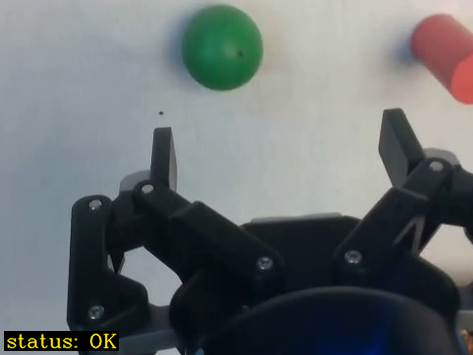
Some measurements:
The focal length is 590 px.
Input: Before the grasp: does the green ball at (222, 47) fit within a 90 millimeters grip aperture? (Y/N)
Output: Y
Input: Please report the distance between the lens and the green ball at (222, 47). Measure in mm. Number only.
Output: 300
